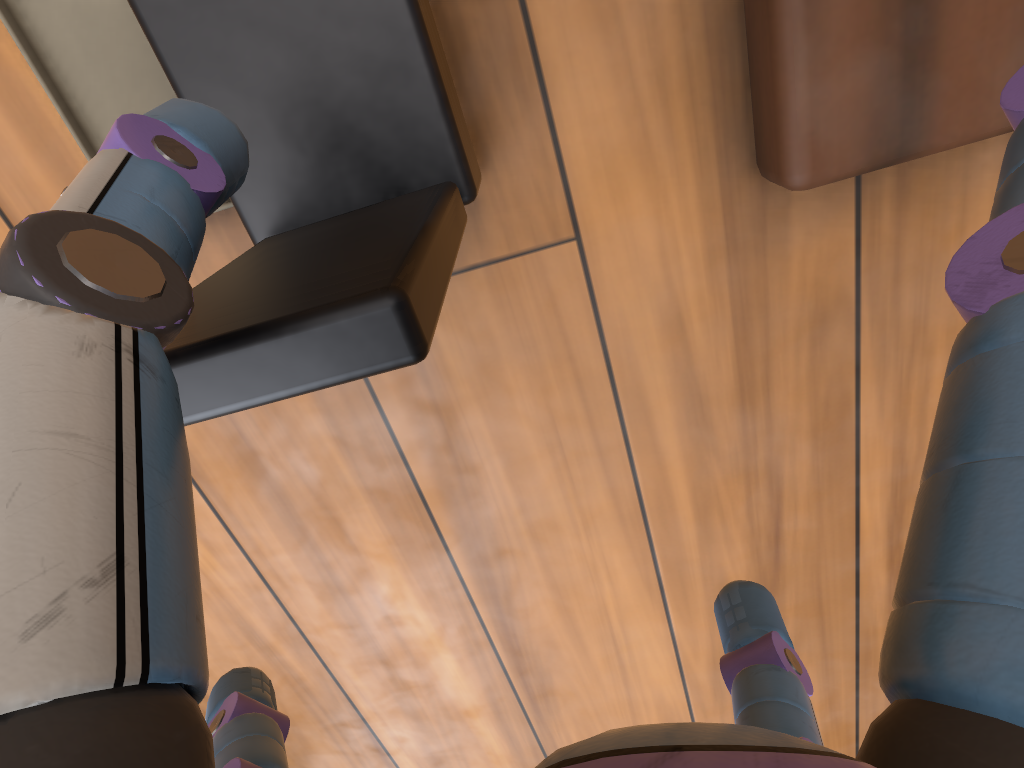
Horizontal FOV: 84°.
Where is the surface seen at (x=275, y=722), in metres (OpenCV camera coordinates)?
(-0.074, 0.106, 0.178)

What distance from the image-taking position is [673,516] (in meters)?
0.306

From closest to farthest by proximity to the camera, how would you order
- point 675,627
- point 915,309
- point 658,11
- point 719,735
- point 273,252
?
point 719,735
point 273,252
point 658,11
point 915,309
point 675,627

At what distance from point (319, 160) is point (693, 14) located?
5.38 inches

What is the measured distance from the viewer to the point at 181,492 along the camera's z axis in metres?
0.066

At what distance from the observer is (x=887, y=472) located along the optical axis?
0.292m

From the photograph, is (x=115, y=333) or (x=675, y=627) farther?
(x=675, y=627)

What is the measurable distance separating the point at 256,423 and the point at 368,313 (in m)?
0.211

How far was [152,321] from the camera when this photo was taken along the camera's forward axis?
0.250 feet

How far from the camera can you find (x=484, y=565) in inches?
12.76

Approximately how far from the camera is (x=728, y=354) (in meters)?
0.259

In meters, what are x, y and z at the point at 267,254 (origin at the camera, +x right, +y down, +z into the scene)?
(-0.068, -0.036, 0.159)

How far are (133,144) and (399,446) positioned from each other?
199 mm

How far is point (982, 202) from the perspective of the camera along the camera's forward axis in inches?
8.92

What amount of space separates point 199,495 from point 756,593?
0.269m

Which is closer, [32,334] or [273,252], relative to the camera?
[32,334]

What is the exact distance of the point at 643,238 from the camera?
0.766 feet

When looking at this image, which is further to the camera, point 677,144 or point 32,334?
point 677,144

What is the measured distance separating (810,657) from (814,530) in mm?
111

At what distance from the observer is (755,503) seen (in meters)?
0.302

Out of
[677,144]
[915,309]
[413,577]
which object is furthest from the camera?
[413,577]

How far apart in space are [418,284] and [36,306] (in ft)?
0.178

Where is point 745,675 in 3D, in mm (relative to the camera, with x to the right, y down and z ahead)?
(70, 88, 171)
